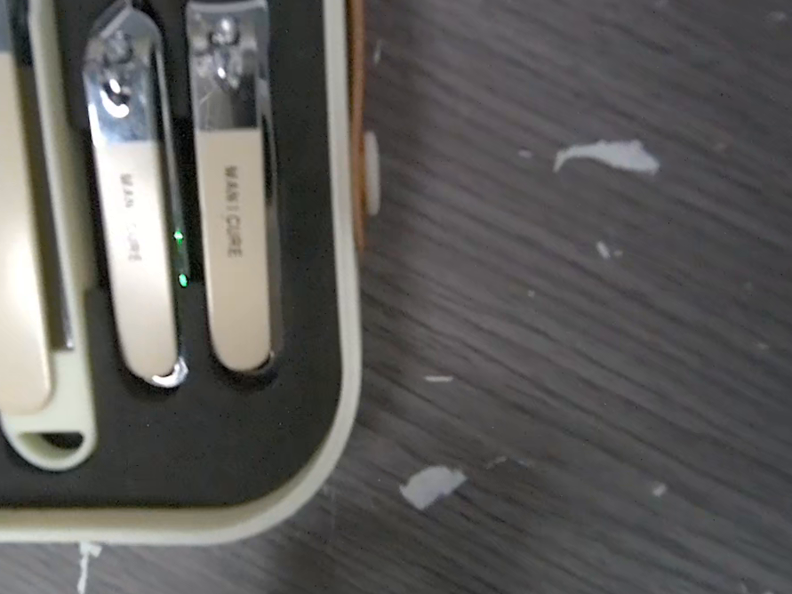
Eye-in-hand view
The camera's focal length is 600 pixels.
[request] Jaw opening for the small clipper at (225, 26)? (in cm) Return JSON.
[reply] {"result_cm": 1.2}
